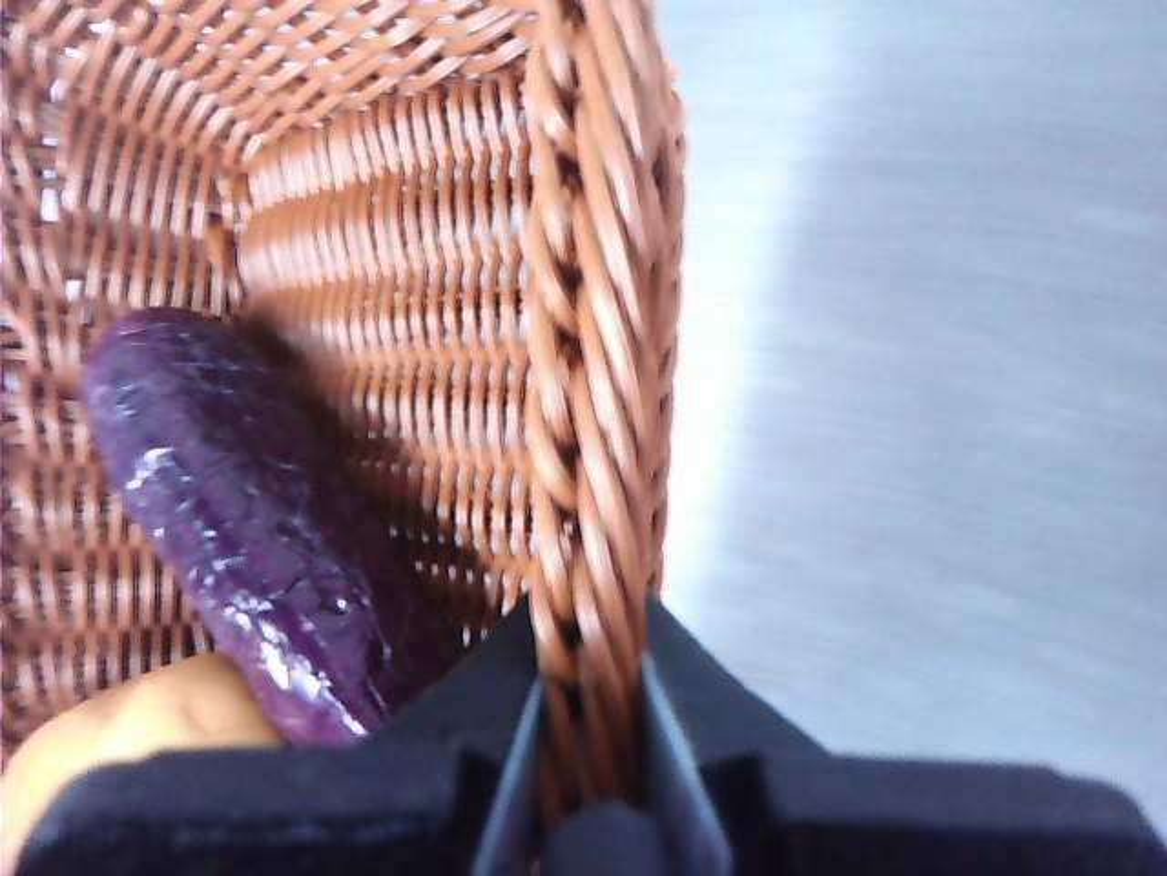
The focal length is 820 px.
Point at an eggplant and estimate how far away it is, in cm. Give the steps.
Location: (301, 588)
Edges: (177, 572), (337, 461)
Span in pixels = √((337 − 177)² + (572 − 461)²) = 195 px
True span ≈ 3.9 cm
Distance = focal length × true span / span in pixels = 820 × 3.9 / 195 = 16.4 cm
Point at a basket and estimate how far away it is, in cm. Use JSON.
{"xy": [427, 190], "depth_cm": 19.7}
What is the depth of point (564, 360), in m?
0.097
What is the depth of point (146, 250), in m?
0.231
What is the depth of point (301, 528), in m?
0.166
